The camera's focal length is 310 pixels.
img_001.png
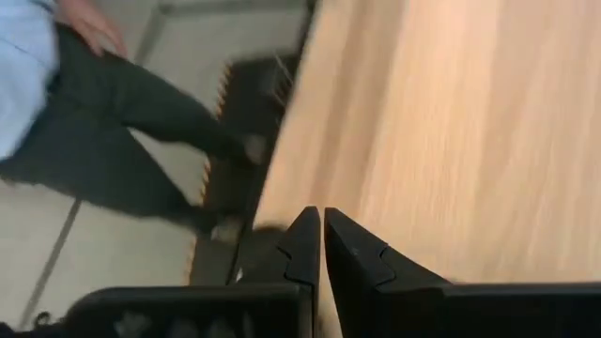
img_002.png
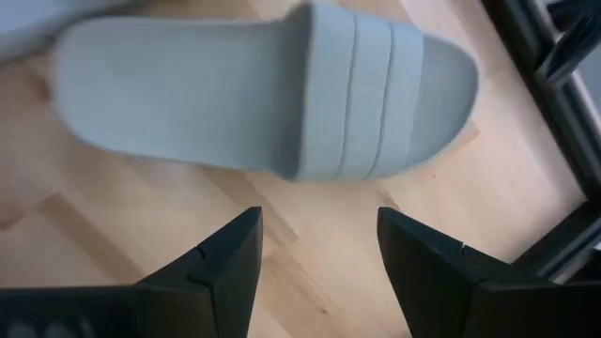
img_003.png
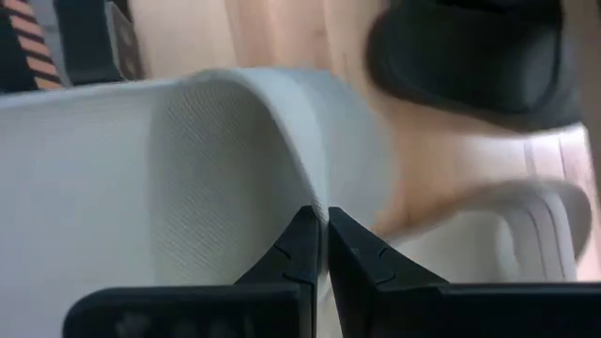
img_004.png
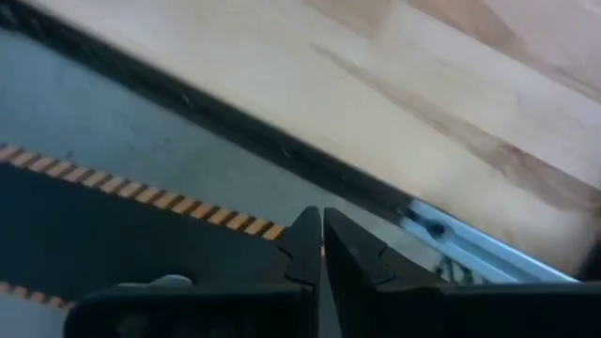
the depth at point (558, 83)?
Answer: 175 mm
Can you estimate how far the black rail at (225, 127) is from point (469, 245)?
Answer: 151 mm
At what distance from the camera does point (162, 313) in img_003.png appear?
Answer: 34 mm
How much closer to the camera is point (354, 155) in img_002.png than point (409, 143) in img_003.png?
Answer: 80 mm
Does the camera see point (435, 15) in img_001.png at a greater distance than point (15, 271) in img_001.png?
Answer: no
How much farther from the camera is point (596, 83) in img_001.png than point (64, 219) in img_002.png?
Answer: 122 mm
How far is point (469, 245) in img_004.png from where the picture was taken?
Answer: 163 mm
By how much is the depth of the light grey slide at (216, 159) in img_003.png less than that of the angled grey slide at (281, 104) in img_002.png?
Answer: 42 mm
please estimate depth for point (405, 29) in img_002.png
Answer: 177 mm
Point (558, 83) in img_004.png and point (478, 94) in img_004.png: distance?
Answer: 46 mm
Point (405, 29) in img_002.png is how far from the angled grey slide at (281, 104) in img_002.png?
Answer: 85 mm
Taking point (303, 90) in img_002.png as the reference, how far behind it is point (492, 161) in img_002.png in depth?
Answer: 86 mm
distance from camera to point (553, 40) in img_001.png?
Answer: 356 mm
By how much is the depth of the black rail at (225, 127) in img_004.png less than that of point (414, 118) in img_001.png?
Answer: 208 mm
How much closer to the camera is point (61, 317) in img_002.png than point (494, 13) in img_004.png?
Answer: 139 mm
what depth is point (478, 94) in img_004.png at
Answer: 176 mm
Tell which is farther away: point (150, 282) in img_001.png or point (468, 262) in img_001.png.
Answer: point (150, 282) in img_001.png
